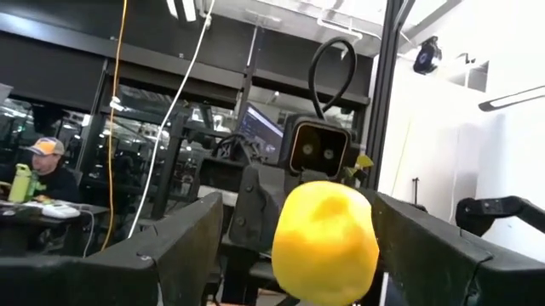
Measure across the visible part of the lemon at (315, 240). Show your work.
Physical size ≈ 4.2 cm
Opposite edges: (275, 230), (378, 257)
Apparent size = √((378 − 275)² + (257 − 230)²) = 106 px
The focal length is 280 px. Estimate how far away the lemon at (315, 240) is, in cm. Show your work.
Distance = focal length × physical size / apparent size = 280 × 4.2 / 106 = 11.1 cm
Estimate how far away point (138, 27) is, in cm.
305.8
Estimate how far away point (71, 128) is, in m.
3.05
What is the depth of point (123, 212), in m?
3.16
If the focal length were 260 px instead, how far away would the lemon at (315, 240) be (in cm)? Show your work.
Distance = focal length × physical size / apparent size = 260 × 4.2 / 106 = 10.3 cm
